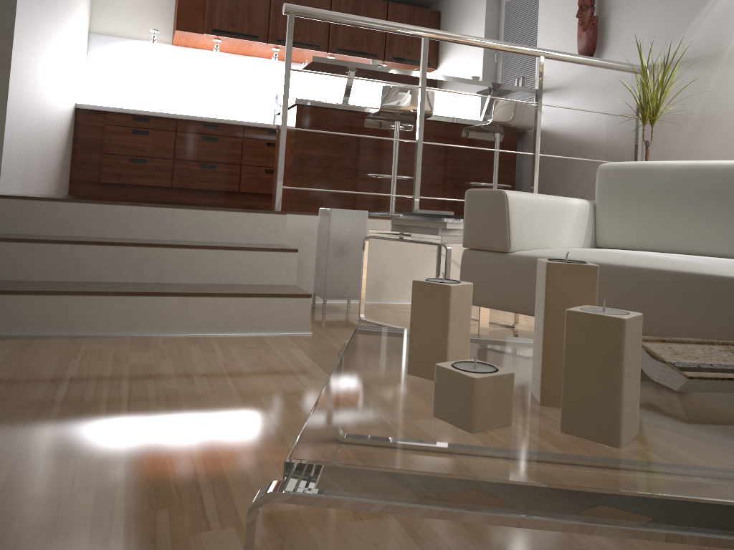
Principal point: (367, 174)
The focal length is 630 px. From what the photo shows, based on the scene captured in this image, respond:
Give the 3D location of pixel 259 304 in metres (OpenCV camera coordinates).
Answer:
(-0.39, 0.48, 2.31)

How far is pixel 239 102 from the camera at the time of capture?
664 centimetres

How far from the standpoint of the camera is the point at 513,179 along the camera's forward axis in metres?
5.08

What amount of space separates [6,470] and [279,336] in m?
1.25

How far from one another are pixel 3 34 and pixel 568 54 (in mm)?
2961

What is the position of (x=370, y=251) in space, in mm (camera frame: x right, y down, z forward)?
(21, 402, 3270)

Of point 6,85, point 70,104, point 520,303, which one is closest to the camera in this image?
point 520,303

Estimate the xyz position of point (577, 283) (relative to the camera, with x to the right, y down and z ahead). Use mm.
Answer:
(268, 138, 799)

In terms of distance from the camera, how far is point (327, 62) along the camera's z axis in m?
4.38

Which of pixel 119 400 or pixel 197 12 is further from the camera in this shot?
pixel 197 12

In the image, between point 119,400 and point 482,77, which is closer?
point 119,400

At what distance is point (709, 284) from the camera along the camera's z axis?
5.21 feet

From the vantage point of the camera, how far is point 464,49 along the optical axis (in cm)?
623

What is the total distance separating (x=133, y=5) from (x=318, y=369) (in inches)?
215

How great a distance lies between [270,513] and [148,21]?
241 inches

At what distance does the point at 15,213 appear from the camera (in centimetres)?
249

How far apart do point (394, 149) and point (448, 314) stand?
3.42 metres

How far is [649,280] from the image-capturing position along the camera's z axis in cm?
169

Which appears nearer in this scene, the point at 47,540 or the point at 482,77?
the point at 47,540

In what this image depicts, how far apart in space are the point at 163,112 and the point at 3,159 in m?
3.07

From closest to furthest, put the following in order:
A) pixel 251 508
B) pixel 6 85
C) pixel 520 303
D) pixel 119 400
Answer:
pixel 251 508 < pixel 119 400 < pixel 520 303 < pixel 6 85

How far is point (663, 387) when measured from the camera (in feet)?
3.05

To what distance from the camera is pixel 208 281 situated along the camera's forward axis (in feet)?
8.18
